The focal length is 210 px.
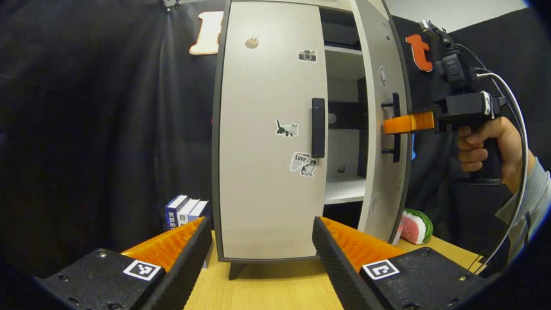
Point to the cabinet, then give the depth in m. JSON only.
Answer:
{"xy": [295, 120], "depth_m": 0.440}

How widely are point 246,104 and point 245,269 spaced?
0.548m

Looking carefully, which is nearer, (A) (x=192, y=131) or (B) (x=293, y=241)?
(B) (x=293, y=241)

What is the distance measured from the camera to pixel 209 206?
26.24 inches

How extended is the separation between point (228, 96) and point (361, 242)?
0.398 meters

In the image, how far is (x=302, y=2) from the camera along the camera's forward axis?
414mm

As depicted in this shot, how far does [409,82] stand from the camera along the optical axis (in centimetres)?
73.7

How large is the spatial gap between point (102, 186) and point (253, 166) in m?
0.469

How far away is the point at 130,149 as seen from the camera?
608 mm

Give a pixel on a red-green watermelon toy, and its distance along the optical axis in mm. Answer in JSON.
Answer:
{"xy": [416, 226], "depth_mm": 654}

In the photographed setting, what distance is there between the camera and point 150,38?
24.55 inches

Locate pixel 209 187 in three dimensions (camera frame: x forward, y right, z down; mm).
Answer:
(897, -300, 177)

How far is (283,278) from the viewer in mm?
511

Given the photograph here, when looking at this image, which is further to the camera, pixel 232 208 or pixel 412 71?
pixel 412 71

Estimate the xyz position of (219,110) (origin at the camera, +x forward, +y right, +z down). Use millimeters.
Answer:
(414, -119, -107)

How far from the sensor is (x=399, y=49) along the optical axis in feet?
1.447

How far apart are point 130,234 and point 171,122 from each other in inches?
22.51

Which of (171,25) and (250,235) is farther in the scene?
(171,25)

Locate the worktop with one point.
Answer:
(262, 307)

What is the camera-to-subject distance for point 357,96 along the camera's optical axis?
0.732m
